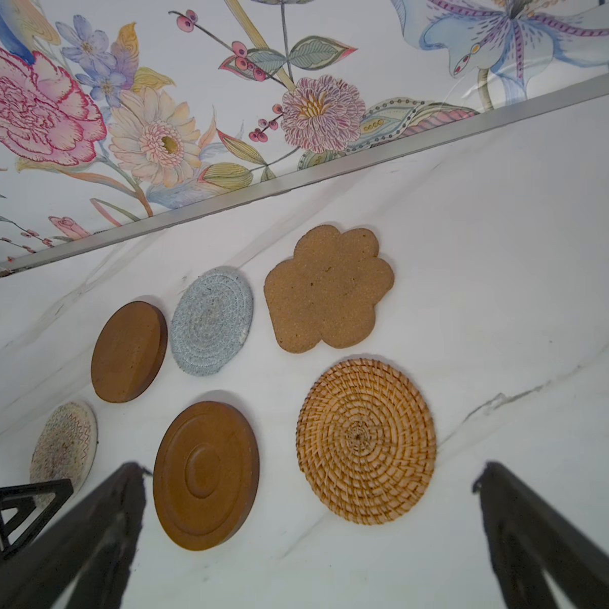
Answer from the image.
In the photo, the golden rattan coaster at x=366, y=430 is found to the right of the gripper.
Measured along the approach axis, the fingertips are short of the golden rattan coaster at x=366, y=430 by twelve centimetres.
